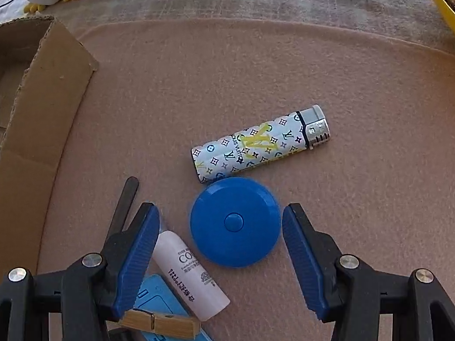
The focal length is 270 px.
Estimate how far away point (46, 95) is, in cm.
15.9
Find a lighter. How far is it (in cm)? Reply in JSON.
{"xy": [260, 144], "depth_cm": 15.0}
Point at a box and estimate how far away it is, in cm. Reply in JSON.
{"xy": [14, 115], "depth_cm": 13.3}
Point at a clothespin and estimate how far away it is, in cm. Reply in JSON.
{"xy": [162, 323], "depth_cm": 12.1}
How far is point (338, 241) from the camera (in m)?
0.133
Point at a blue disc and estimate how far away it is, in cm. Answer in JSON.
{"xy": [235, 222], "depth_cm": 13.5}
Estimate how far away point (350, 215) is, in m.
0.137
